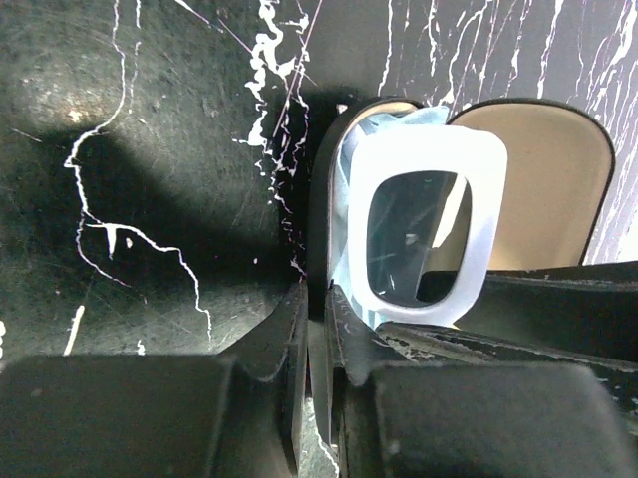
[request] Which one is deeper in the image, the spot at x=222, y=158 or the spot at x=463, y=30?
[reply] The spot at x=463, y=30.
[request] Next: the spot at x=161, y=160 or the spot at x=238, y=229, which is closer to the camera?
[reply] The spot at x=161, y=160.
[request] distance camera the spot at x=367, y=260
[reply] 13.4 cm.
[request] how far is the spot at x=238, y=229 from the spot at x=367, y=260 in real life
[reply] 4.5 cm.
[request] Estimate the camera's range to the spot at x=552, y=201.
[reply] 14.4 cm.
